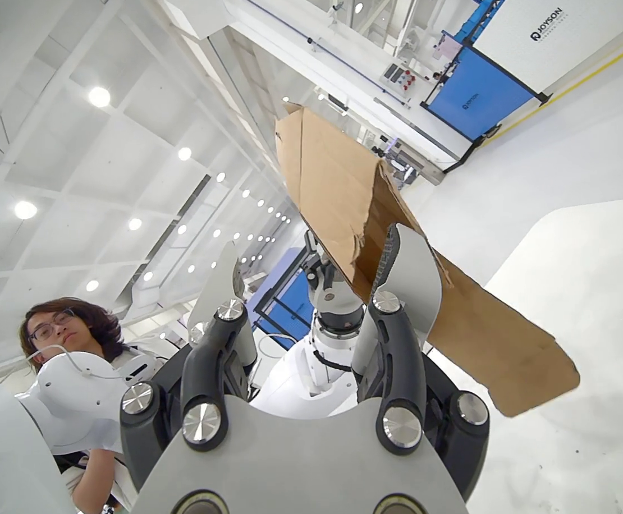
What's the depth to the spot at pixel [508, 219]?
2.00 m.
What's the depth to the spot at pixel [98, 182]?
3.38 m.
What's the depth to the spot at pixel [399, 3]?
4.04 m.
What's the depth to the spot at pixel [28, 86]?
2.21 m.
What's the depth to the spot at pixel [98, 165]?
3.26 m.
What's the depth to the spot at pixel [8, 120]?
2.23 m.
